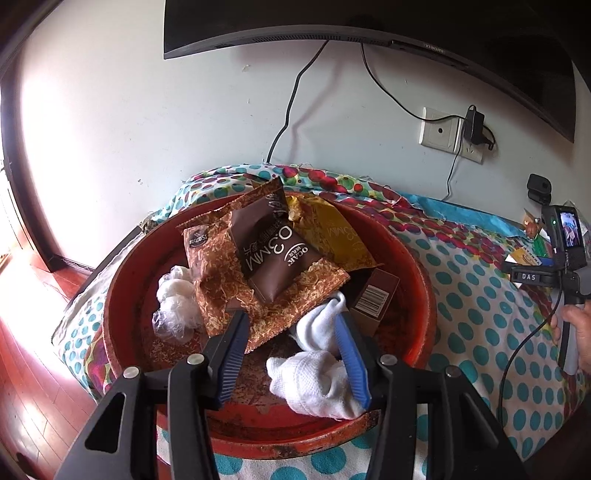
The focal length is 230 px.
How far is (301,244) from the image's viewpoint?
173 millimetres

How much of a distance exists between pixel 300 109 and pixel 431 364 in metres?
0.467

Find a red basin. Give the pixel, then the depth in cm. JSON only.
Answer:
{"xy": [417, 314], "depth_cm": 18.1}

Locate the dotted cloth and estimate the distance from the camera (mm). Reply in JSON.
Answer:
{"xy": [476, 295], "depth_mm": 217}

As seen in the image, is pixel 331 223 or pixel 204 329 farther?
pixel 331 223

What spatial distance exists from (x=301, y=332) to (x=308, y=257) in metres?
0.055

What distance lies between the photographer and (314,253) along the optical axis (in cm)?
17.1

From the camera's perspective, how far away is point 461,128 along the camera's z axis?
0.321m

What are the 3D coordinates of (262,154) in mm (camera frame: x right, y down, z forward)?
(-65, -222, 461)

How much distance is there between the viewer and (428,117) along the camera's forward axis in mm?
333

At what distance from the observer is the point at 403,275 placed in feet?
0.742

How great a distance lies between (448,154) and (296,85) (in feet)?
1.159

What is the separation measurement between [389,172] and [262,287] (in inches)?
16.02

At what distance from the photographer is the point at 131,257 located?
0.699 ft

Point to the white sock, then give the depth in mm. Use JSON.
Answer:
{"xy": [314, 384], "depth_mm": 108}

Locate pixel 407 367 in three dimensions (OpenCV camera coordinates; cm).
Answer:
(4.1, 4.0, 6.6)

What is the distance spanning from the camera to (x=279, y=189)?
0.682 feet

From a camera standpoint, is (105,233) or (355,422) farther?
(105,233)

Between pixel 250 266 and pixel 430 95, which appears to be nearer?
pixel 250 266

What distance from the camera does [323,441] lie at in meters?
0.091
